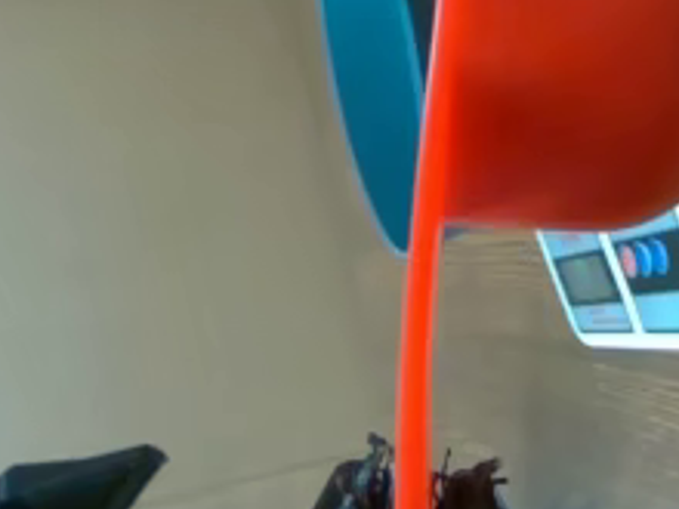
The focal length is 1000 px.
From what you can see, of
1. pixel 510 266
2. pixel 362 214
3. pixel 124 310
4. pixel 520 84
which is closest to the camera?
pixel 520 84

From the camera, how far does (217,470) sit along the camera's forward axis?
1.164 meters

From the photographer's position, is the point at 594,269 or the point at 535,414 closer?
the point at 594,269

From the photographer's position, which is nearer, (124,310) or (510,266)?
(510,266)

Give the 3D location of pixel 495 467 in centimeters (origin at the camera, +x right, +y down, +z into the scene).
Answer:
(11.8, 15.7, 75.7)

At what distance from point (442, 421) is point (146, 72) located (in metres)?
0.529

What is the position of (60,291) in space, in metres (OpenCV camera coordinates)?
(-0.297, 0.037, 1.123)

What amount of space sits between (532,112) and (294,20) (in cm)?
112.1

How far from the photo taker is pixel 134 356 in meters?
1.143

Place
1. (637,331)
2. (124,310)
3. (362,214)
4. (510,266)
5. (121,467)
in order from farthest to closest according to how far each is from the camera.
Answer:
(124,310), (362,214), (510,266), (121,467), (637,331)

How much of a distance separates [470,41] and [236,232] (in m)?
1.088

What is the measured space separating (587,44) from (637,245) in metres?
0.314

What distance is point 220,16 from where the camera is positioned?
3.802 feet

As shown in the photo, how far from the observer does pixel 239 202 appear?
1172 mm

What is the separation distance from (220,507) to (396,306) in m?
0.351

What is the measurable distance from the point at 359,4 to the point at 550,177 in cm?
39.7

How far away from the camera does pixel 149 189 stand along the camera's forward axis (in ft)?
3.766

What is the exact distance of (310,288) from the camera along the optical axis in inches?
46.91

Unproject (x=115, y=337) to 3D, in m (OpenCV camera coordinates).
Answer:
(-0.240, 0.088, 1.138)

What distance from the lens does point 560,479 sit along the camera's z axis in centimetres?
61.4

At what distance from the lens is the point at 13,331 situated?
43.75 inches

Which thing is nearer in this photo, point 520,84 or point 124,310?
point 520,84

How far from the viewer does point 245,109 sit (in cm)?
117.0
